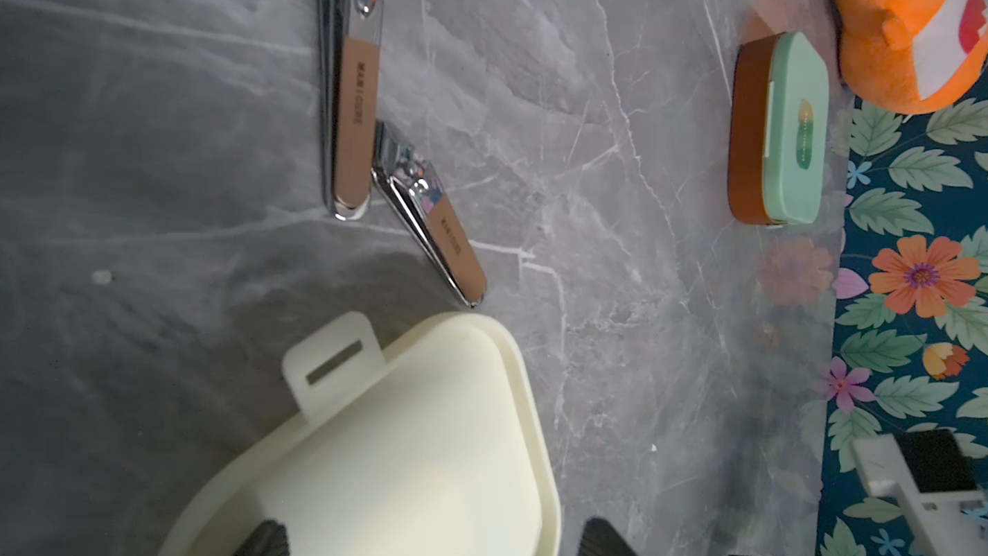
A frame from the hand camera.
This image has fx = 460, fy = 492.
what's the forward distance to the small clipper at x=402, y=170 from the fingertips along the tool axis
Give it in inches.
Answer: Around 2.4 in to go.
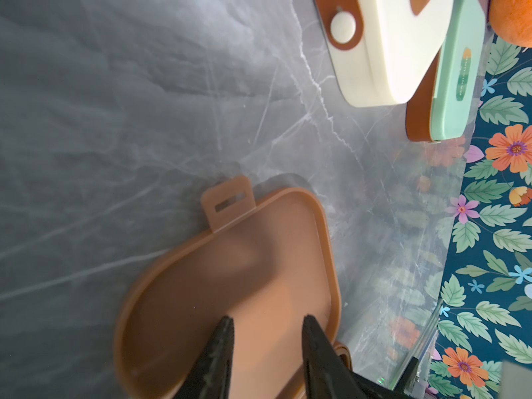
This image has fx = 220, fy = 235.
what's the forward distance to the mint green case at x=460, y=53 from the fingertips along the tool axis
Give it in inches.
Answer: Around 5.7 in to go.
